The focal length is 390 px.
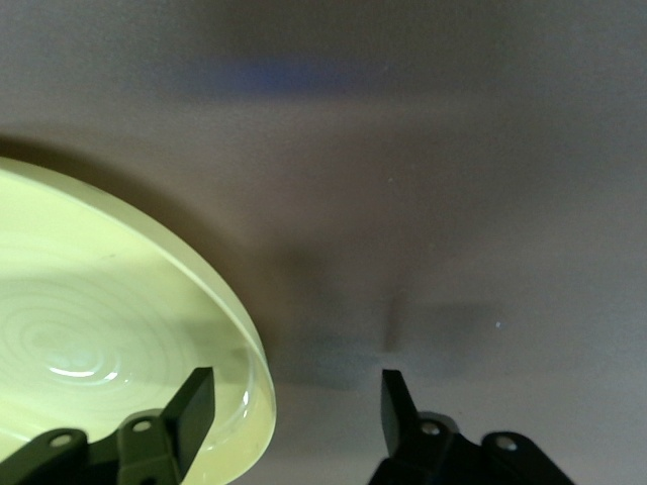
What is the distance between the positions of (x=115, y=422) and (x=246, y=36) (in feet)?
0.596

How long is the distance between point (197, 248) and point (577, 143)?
11.9 cm

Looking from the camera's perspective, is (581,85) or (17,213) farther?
(17,213)

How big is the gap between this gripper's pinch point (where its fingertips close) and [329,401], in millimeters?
17

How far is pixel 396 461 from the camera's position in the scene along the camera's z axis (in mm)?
91

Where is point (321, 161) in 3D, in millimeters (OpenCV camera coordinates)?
(-1, -24, 113)

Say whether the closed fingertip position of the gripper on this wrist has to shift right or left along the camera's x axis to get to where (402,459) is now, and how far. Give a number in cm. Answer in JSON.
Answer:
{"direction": "right", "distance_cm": 2.9}

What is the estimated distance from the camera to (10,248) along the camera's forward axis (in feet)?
0.434

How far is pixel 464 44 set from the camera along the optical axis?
0.095 m

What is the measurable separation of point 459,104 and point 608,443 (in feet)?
0.573

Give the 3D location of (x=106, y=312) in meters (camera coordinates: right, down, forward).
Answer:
(-0.083, 0.026, 0.146)

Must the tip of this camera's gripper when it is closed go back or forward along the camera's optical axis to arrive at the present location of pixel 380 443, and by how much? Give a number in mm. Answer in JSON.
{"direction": "forward", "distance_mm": 23}

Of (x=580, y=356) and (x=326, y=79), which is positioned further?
(x=580, y=356)

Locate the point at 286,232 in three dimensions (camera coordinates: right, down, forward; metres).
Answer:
(-0.013, -0.004, 0.127)

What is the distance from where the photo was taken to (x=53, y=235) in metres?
0.128

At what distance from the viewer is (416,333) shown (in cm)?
14.7

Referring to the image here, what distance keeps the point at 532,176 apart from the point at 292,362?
0.361 ft

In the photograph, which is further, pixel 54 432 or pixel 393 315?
pixel 393 315

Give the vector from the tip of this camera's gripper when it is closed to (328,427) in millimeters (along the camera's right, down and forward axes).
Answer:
(12, 26, 18)

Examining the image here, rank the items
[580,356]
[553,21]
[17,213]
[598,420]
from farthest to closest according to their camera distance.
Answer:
1. [598,420]
2. [580,356]
3. [17,213]
4. [553,21]

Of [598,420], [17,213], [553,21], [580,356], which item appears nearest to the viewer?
[553,21]

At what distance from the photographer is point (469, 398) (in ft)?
0.543

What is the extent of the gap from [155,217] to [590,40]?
13.1 centimetres

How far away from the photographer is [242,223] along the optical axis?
0.412ft

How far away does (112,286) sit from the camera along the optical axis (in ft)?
0.457

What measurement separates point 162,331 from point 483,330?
0.401 ft

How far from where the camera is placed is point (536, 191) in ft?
0.375
